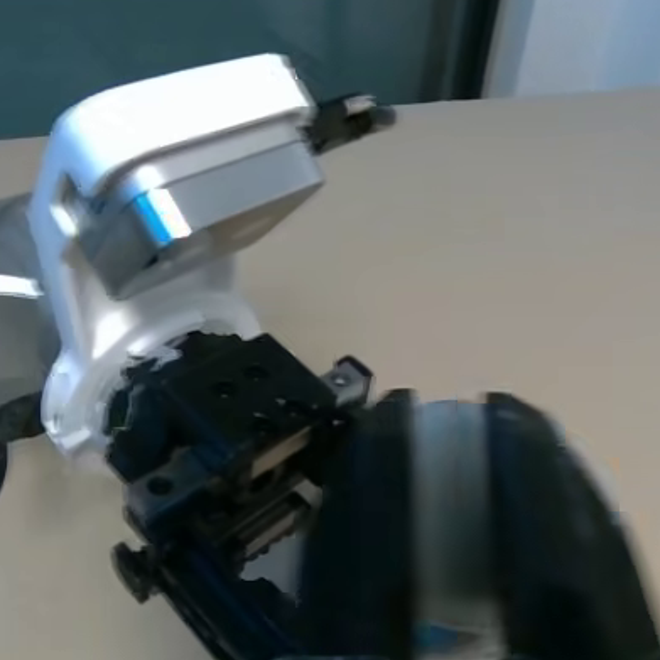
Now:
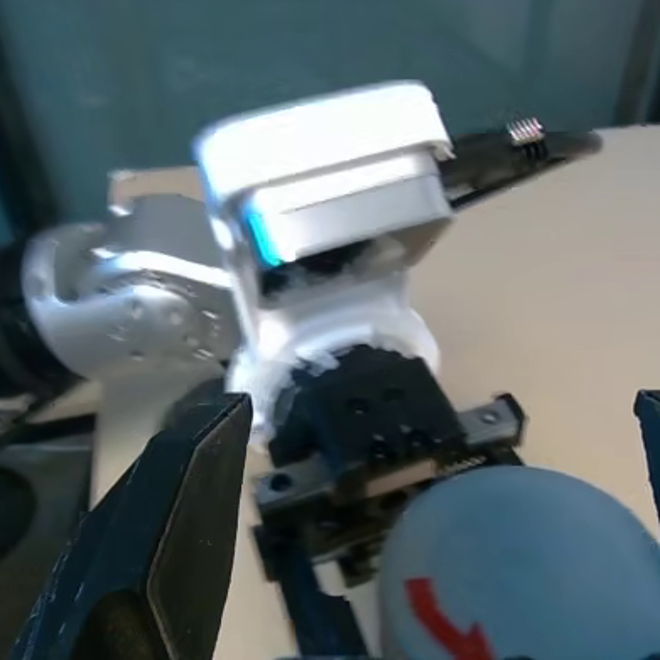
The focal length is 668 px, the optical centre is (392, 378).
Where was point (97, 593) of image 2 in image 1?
on the gripper
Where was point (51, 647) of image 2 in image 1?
on the gripper
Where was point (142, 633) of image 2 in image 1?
on the gripper
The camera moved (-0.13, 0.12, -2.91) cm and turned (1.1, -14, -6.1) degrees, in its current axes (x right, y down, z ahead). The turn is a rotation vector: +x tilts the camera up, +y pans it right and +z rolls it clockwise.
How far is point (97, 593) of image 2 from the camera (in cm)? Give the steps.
In image 1: it moves with the camera, so can't triangulate
Estimated depth ≈ 7.8 cm
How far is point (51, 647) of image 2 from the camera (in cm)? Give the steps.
In image 1: it moves with the camera, so can't triangulate
Estimated depth ≈ 7.2 cm
